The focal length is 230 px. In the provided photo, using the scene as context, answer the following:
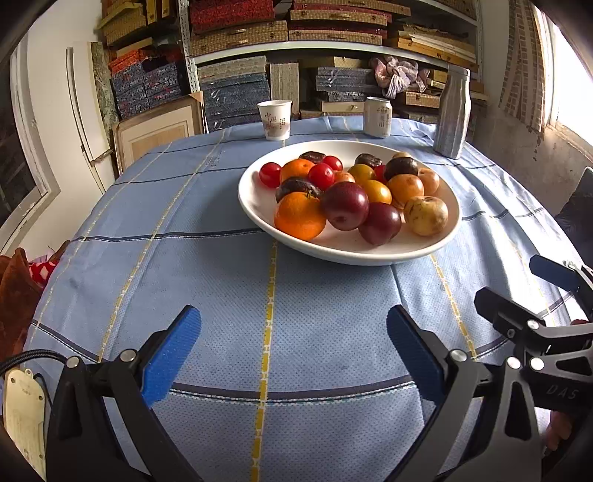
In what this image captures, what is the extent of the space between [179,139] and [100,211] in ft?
1.110

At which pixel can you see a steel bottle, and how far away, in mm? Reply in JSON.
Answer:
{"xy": [452, 111], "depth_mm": 319}

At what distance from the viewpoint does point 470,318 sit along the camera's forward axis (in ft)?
0.472

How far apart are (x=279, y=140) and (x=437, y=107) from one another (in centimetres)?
120.7

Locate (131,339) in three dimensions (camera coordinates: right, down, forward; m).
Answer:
(-0.142, 0.083, 0.150)

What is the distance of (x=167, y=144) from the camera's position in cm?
52.5

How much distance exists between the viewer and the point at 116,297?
0.589 ft

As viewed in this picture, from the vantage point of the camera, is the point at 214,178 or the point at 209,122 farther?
the point at 209,122

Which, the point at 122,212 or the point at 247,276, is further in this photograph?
the point at 122,212

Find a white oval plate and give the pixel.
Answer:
[252,200]

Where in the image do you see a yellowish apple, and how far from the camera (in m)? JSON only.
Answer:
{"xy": [426, 216], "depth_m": 0.179}

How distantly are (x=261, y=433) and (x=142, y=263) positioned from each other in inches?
8.23

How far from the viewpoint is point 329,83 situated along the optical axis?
40.91 inches

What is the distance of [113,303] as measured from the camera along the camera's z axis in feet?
0.574

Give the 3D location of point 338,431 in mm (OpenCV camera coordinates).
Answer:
(28, 114, 103)

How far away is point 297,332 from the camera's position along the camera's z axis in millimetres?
157

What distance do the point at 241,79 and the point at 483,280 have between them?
1.362 meters

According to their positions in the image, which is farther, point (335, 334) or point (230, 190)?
point (230, 190)

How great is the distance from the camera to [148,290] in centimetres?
18.8

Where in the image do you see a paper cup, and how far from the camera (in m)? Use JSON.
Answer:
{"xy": [275, 120], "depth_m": 0.417}

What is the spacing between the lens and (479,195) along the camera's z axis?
27.3cm
